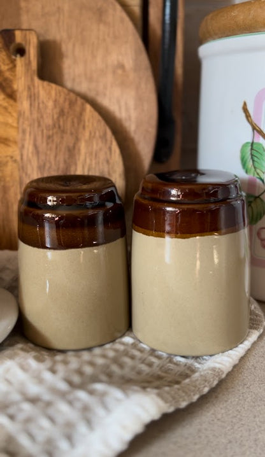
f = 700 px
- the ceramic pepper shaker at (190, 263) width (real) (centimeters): 5.8
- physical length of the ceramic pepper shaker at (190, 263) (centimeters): 9.2
